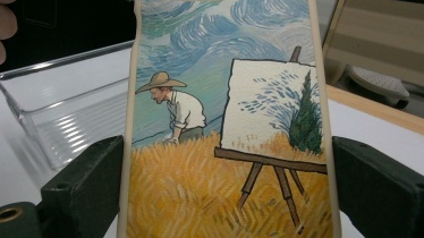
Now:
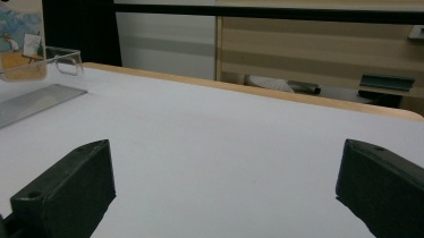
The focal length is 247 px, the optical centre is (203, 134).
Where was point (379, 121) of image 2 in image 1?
out of view
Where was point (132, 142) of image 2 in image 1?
hidden
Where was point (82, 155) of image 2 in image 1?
on the gripper
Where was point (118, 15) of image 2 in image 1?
out of view
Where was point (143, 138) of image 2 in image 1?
hidden
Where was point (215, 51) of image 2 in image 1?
[326, 33]
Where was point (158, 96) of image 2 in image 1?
hidden
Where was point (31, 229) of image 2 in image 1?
on the gripper
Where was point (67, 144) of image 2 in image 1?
hidden
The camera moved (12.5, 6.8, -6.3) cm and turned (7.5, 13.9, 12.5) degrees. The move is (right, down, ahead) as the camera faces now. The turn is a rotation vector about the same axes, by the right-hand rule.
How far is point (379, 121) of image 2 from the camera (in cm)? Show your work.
Match in image 1: out of view, so can't triangulate
Estimated depth: about 34.9 cm
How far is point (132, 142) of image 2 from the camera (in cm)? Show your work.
Match in image 1: hidden, so can't triangulate
Estimated depth: about 30.7 cm
